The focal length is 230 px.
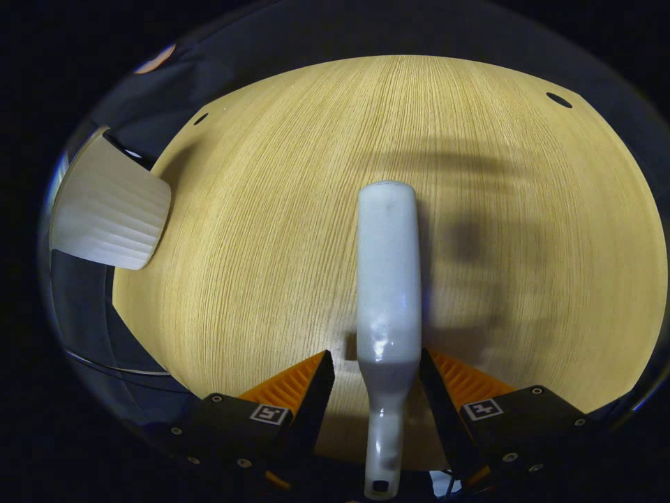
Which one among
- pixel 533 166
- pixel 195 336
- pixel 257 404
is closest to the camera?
pixel 257 404

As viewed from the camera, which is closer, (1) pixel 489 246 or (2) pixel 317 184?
(1) pixel 489 246

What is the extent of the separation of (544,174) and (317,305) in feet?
0.802

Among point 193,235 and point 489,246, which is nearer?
point 489,246

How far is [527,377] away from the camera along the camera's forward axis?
0.309 ft

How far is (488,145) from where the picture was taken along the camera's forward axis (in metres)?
0.151

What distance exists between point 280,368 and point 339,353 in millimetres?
57

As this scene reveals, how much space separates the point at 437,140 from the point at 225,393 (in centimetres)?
35.8

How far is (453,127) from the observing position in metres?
0.168

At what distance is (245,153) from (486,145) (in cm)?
27.6

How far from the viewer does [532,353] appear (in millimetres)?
99

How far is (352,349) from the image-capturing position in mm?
148

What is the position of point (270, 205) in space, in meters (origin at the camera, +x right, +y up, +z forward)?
(-0.063, 0.050, 0.205)

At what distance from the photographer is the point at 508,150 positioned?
143 millimetres

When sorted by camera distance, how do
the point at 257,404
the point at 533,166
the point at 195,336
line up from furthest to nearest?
1. the point at 195,336
2. the point at 533,166
3. the point at 257,404

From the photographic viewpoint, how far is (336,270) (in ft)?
0.548

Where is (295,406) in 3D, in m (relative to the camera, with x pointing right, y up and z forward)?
(-0.021, -0.077, 0.076)

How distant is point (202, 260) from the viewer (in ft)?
0.719

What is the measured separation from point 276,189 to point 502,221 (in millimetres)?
204

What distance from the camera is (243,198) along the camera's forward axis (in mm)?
220

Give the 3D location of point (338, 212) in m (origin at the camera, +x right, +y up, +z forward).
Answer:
(0.003, 0.037, 0.180)

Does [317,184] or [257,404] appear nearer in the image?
[257,404]

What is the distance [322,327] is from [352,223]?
0.094m
